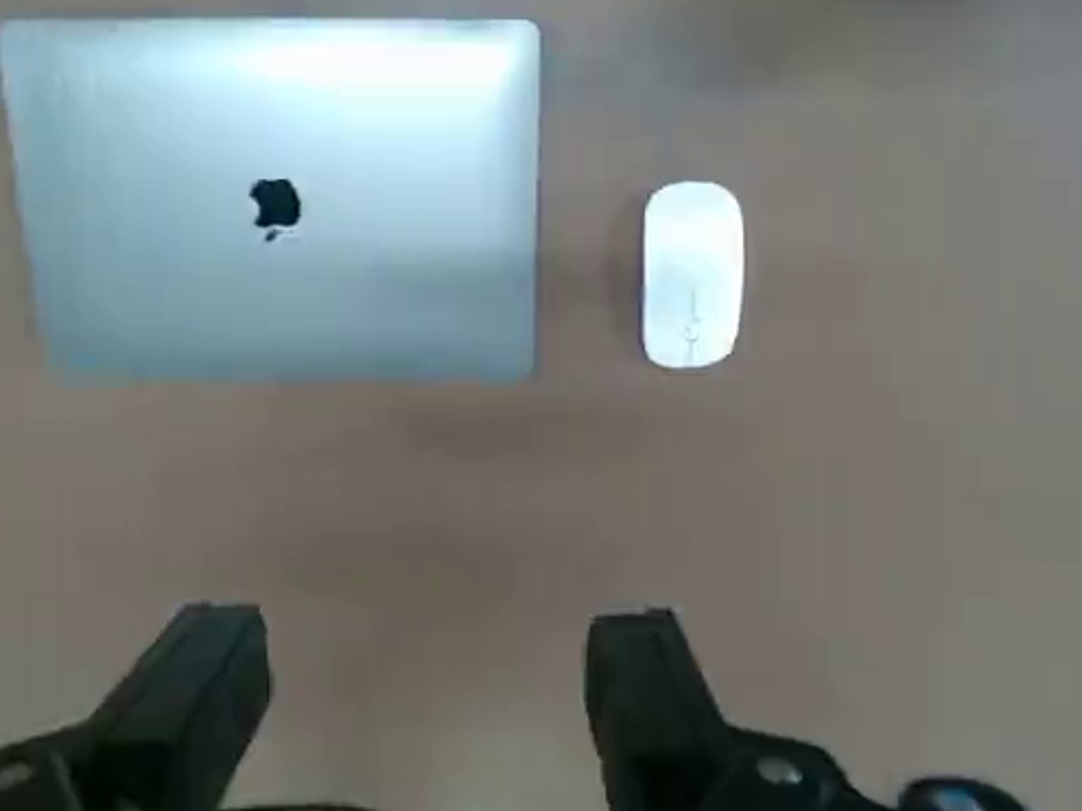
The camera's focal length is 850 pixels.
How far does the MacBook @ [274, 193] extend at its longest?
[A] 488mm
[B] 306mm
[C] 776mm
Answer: [B] 306mm
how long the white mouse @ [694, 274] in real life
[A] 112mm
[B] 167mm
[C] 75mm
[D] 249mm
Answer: [A] 112mm
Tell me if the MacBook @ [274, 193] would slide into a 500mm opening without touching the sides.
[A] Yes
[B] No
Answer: [A] Yes
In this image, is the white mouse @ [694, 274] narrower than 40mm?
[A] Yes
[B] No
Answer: [B] No
